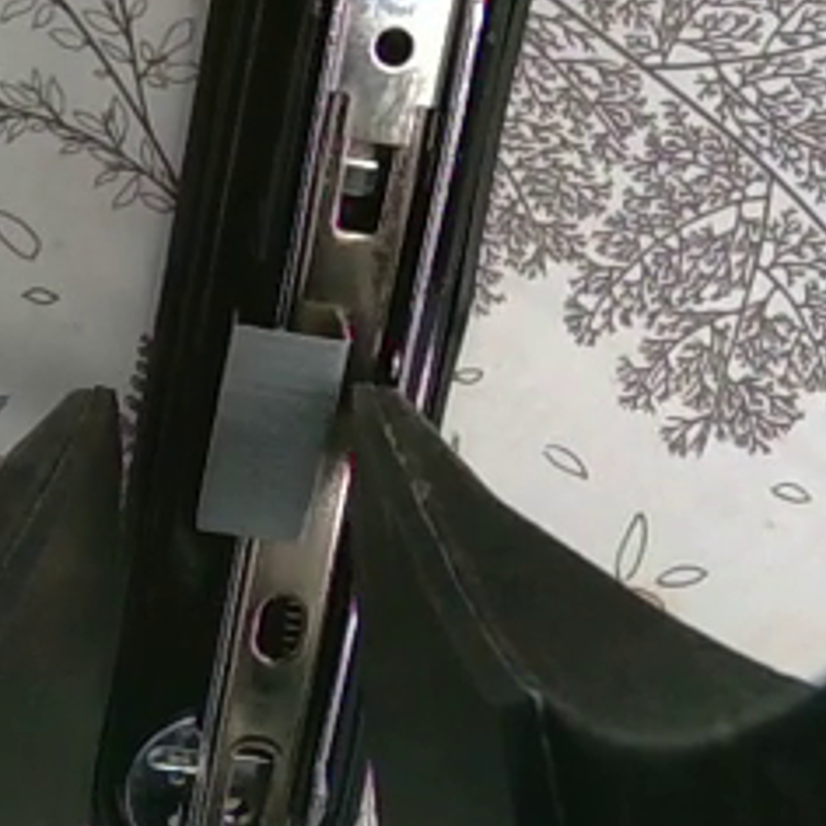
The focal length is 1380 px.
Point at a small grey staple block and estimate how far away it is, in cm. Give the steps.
Position in the image: (288, 376)
Edge pixels: (214, 423), (323, 445)
Apparent span = √((323 - 214)² + (445 - 423)²) = 111 px
Real span ≈ 1.2 cm
Distance from the camera = focal length × real span / apparent span = 1380 × 1.2 / 111 = 14.9 cm
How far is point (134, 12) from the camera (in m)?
0.170
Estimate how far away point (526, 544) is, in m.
0.098
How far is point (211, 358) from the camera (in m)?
0.165
